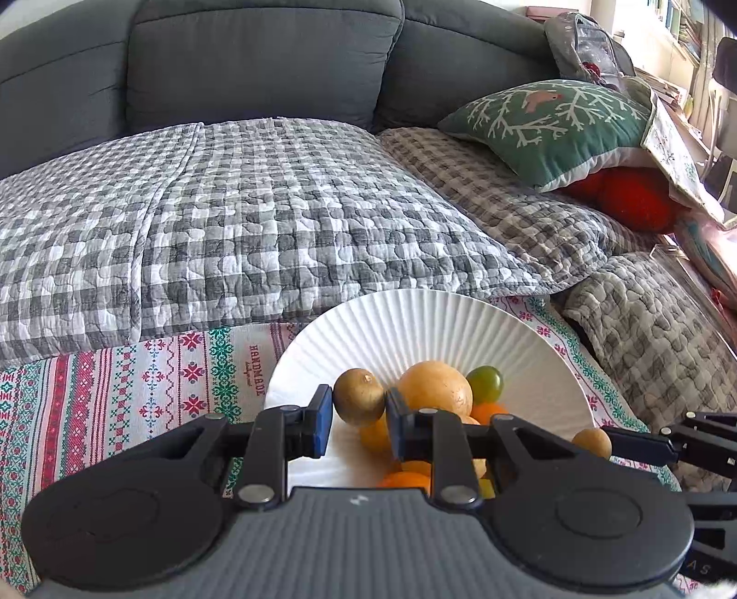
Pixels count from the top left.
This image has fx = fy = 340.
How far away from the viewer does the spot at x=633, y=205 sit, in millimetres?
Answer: The camera is 386 mm from the spot at x=633, y=205.
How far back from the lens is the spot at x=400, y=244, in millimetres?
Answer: The camera is 298 mm from the spot at x=400, y=244.
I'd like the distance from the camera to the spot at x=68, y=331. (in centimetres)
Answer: The camera is 20.5 cm from the spot at x=68, y=331.
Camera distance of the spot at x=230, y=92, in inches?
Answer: Approximately 21.2 in.
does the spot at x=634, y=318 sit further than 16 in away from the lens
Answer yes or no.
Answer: no
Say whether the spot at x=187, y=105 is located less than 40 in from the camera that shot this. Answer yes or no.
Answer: yes
